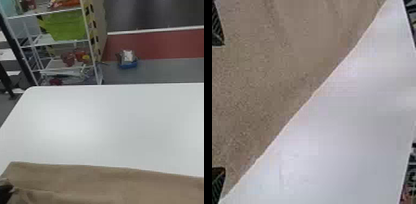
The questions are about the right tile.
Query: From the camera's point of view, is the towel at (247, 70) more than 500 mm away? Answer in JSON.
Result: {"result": false}
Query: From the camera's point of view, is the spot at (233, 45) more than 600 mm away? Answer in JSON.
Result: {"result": false}
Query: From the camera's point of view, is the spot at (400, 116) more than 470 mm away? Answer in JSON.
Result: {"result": true}
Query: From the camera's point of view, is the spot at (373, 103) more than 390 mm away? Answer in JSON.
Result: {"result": true}
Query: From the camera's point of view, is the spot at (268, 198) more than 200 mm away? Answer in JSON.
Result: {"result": true}
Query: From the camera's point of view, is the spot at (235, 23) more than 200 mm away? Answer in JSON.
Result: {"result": true}
